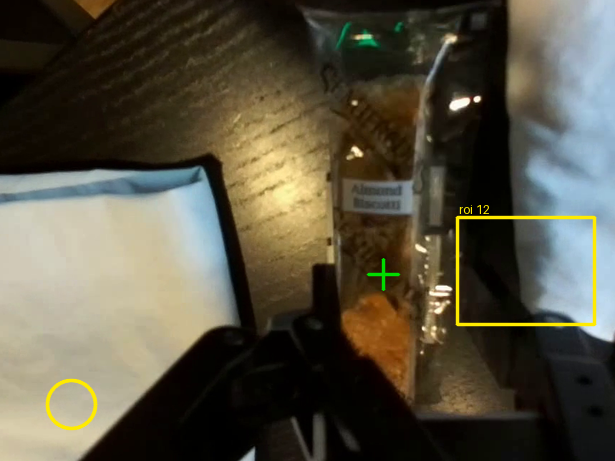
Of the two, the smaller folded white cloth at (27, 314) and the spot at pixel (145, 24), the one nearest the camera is the spot at pixel (145, 24).
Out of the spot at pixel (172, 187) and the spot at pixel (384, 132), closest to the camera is the spot at pixel (384, 132).
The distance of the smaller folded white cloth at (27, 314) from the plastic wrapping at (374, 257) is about 14.0 cm.
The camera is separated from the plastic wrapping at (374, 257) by 16.1 cm.
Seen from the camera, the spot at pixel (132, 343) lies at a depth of 20.4 cm.
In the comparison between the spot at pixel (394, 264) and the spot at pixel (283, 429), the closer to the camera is the spot at pixel (394, 264).
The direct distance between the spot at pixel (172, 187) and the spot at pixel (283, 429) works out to 11.8 cm.
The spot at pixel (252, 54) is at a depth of 17.1 cm.
